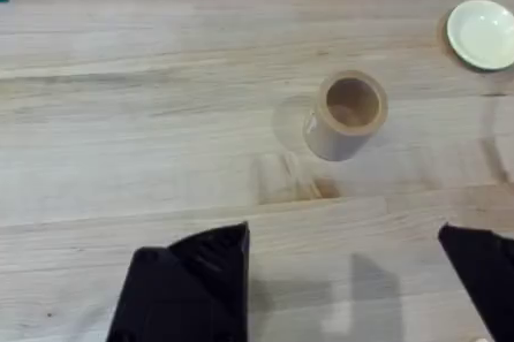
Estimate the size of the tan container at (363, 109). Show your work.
Actual size ≈ 7.6 cm
Edge pixels: (325, 158), (366, 75)
Apparent size = √((366 - 325)² + (158 - 75)²) = 93 px
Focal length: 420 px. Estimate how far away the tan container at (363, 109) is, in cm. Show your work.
Distance = focal length · actual size / apparent size = 420 · 7.6 / 93 = 34.3 cm
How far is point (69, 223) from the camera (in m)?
0.35
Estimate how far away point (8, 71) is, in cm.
38.0
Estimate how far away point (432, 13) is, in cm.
43.2
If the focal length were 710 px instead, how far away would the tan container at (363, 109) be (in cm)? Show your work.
Distance = focal length · actual size / apparent size = 710 · 7.6 / 93 = 58.0 cm
